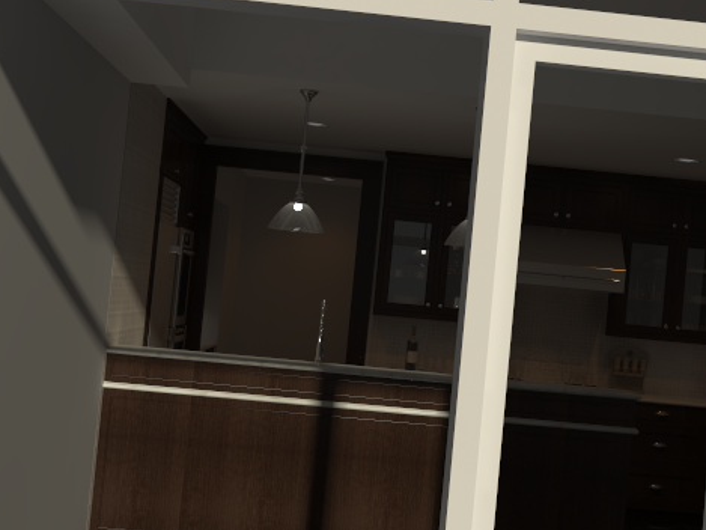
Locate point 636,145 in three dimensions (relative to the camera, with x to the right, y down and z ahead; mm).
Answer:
(1802, -762, 8376)

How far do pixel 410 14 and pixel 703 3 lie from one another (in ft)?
10.9

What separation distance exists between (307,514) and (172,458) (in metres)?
0.77

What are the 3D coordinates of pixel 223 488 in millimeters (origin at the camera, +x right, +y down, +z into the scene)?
(-681, 1180, 7081)

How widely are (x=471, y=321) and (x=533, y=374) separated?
726 centimetres

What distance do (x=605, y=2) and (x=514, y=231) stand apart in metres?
3.33

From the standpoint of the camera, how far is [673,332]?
1009 cm

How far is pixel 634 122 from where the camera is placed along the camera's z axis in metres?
7.40

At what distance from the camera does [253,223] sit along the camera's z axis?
14.0 m

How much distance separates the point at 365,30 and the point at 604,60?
383cm

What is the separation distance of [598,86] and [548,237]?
3.08m

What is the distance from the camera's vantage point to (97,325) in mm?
6755

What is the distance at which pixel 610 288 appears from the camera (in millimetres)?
9797

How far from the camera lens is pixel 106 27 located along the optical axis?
551 cm

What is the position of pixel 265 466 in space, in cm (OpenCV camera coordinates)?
(-46, 106, 709)

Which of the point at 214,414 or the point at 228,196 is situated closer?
the point at 214,414

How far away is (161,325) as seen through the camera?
29.5ft

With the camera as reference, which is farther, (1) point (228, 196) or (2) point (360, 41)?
(1) point (228, 196)

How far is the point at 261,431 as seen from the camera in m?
7.09

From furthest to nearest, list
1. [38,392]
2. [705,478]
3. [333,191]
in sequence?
1. [333,191]
2. [705,478]
3. [38,392]

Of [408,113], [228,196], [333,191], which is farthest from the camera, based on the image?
[333,191]

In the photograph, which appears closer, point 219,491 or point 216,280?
point 219,491

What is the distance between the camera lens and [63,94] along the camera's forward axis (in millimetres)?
5552
